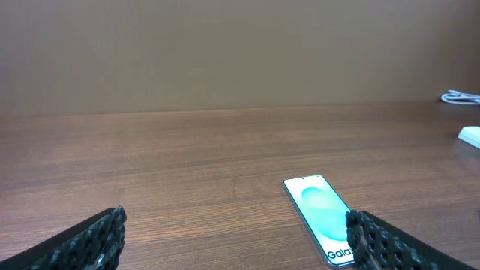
Q: In 3D, how far are the fingertips from the phone? No need to be exact. Say it as you would aloud.
A: two hundred sixty-eight millimetres
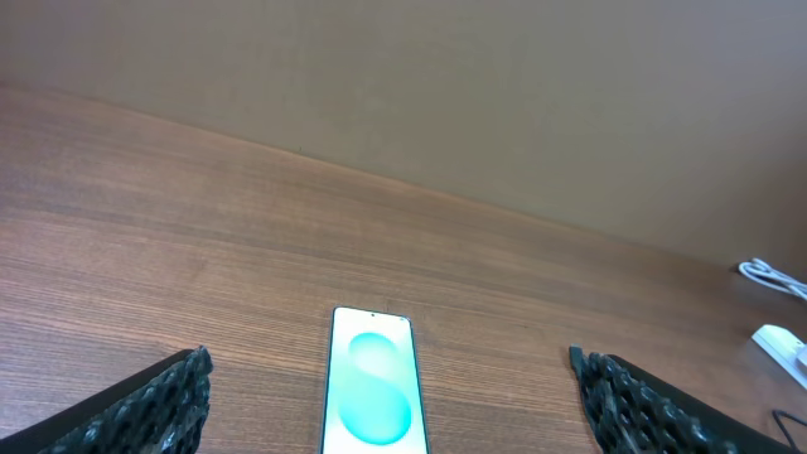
Q: In 3D, how far are the fingertips from the phone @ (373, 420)? No need to be exact. Say it as you would aloud.
A: one hundred ninety-six millimetres
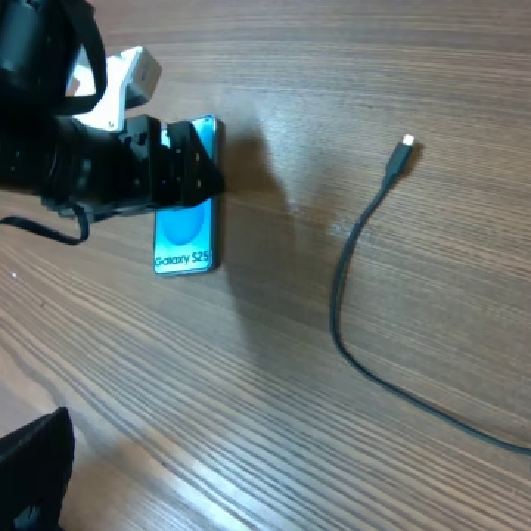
Q: In 3D, how far are the fingertips from the phone? No need to be exact. Say it as you would aloud.
A: three hundred fifty-six millimetres
